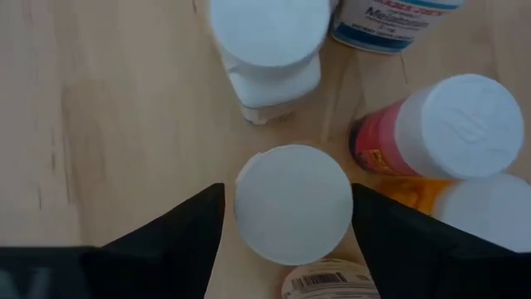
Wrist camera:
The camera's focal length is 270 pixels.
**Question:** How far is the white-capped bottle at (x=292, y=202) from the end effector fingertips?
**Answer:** 1.4 centimetres

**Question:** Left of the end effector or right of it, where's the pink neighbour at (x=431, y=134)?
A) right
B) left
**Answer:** A) right

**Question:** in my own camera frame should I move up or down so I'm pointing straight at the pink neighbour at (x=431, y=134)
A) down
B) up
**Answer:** B) up

